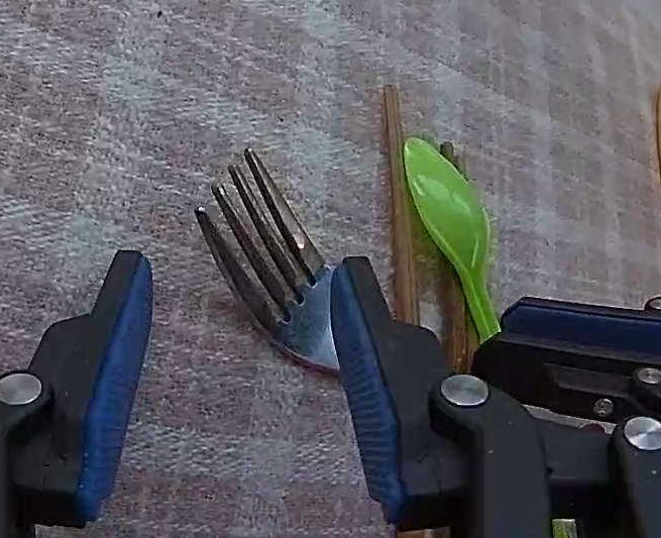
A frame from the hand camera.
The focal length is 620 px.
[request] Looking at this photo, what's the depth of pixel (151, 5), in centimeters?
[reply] 13.5 centimeters.
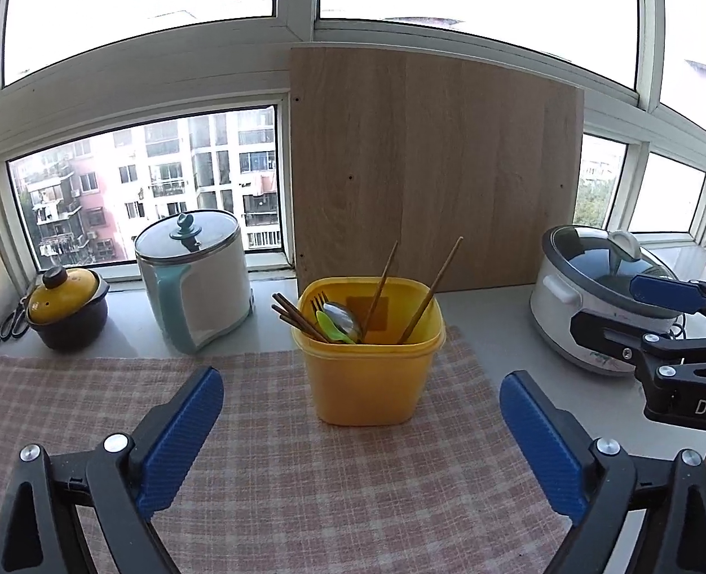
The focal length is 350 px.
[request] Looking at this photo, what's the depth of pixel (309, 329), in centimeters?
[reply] 30.9 centimeters.
